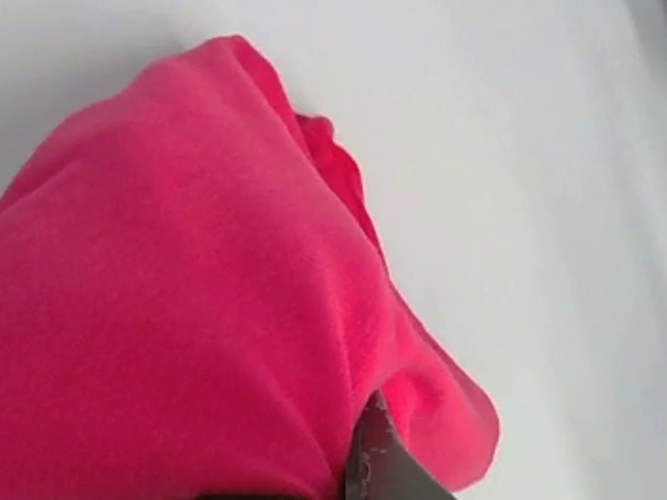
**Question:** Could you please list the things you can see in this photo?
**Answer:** A bright pink piece of fabric, a pale white surface, and part of a dark gripper at the bottom edge.

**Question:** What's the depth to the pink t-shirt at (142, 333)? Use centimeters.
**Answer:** ~10.1 centimeters

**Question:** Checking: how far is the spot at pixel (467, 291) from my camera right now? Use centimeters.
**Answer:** ~38.5 centimeters

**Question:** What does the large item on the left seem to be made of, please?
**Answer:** Soft woven or knitted fabric

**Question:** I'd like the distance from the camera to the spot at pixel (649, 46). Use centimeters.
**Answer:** ~48.4 centimeters

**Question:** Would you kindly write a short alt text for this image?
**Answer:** Close-up wrist-camera view of crumpled bright pink fabric on a pale surface, with a dark gripper partly visible below.

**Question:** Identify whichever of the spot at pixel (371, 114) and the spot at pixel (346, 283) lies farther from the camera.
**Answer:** the spot at pixel (371, 114)

